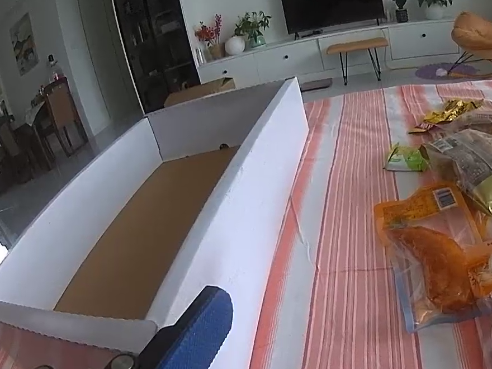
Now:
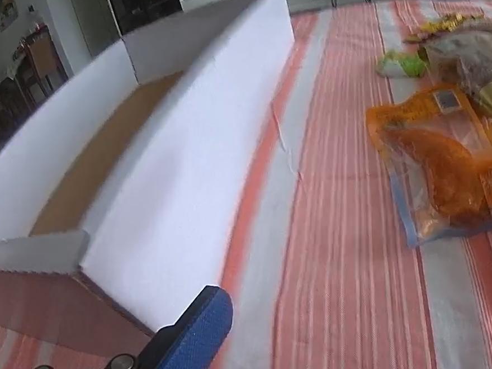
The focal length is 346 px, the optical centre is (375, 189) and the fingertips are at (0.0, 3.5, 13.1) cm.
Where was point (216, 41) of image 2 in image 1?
[244, 145]
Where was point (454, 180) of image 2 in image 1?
[446, 275]
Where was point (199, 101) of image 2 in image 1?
[233, 204]
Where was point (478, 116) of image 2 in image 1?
[471, 212]
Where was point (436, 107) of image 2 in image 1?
[435, 204]
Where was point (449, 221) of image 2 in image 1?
[442, 311]
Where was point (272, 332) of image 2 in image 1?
out of view
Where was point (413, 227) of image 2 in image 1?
[412, 316]
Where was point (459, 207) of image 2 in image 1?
[450, 299]
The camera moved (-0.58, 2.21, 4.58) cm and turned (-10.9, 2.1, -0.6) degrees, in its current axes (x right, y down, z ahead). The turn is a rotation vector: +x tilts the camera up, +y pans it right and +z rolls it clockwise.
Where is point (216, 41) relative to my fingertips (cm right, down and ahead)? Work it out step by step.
In image 1: (244, 145)
Lens distortion: too large to triangulate
Depth by eye ≈ 24.3 cm
Right of the camera ≈ -13.1 cm
Down from the camera ≈ -12.2 cm
Offset = (right, down, depth) − fingertips = (-13.1, -12.2, 24.3) − (0.0, 3.5, 13.1) = (-13.1, -15.7, 11.2) cm
Would the fingertips close on that exact spot? no
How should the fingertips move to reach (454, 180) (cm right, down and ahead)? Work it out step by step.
In image 1: (446, 275)
Lens distortion: too large to triangulate
Depth by eye ≈ 21.4 cm
Right of the camera = (x − centre x) × depth ÷ focal length = (454 − 375) × 21.4 ÷ 346 = 4.9 cm
Down from the camera = (y − centre y) × depth ÷ focal length = (180 − 189) × 21.4 ÷ 346 = -0.6 cm
Offset = (right, down, depth) − fingertips = (4.9, -0.6, 21.4) − (0.0, 3.5, 13.1) = (4.9, -4.1, 8.3) cm
Would the fingertips close on that exact spot? no
